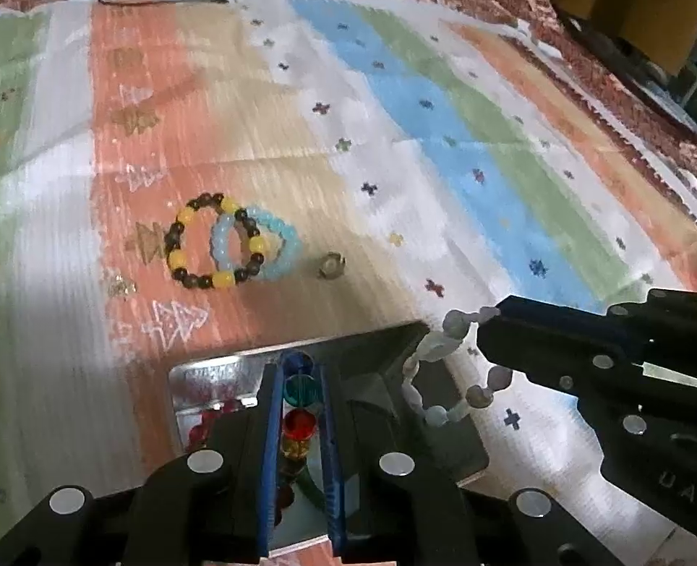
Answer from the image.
Which is the more distant of the spot at column 143, row 478 and the spot at column 163, row 39?
The spot at column 163, row 39
Which is the more distant of the spot at column 379, row 157 and the spot at column 334, row 480?
The spot at column 379, row 157
Which is the more distant of the spot at column 309, row 3 and the spot at column 501, row 492?
The spot at column 309, row 3
Estimate the distance between the camera and the spot at column 283, row 225. In mm, please.
Around 339 millimeters
